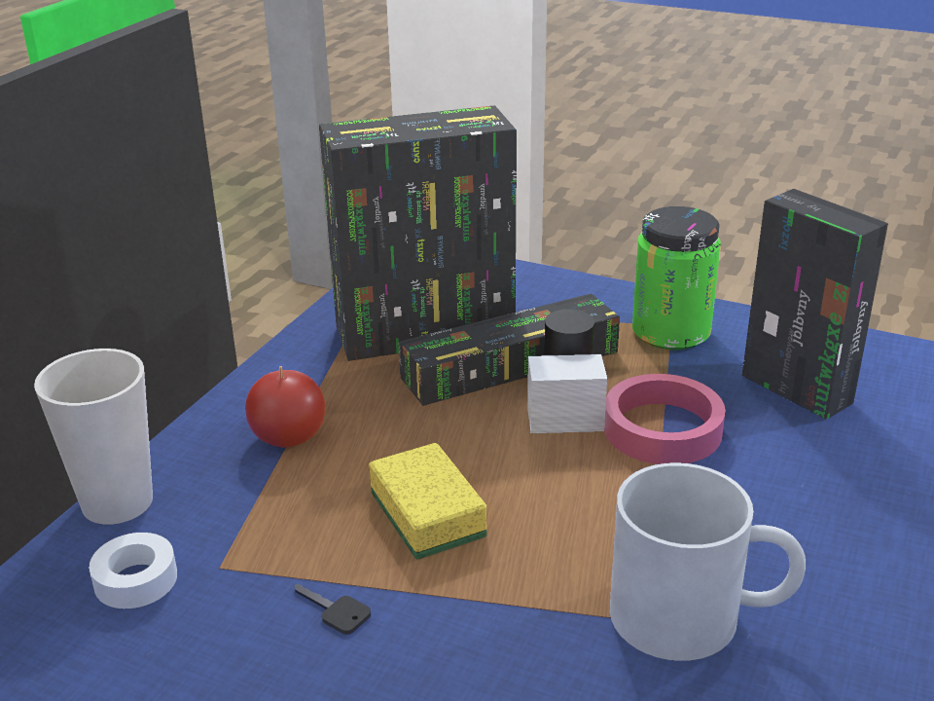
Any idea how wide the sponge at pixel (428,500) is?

6.2 centimeters

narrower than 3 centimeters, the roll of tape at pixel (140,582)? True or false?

False

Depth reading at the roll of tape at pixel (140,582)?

77.2 centimeters

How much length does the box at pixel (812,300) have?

17.3 centimeters

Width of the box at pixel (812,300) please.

9.6 centimeters

